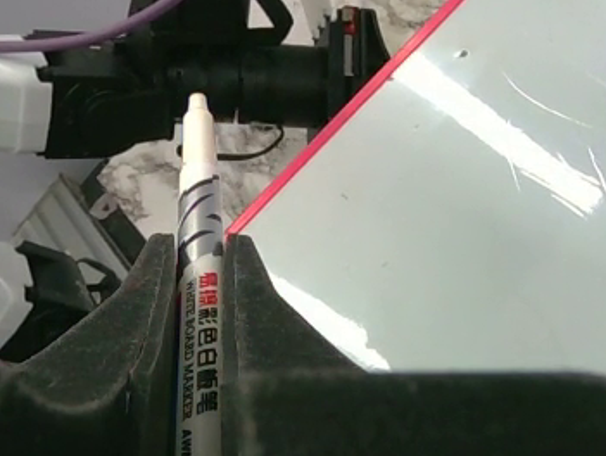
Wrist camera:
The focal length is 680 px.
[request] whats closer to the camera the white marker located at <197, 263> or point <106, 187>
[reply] white marker located at <197, 263>
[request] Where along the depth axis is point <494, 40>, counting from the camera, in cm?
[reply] 33.5
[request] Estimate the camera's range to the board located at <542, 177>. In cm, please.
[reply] 32.8
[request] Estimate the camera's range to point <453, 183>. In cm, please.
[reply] 33.6
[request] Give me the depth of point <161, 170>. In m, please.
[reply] 0.687
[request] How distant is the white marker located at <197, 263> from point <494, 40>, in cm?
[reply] 25.2
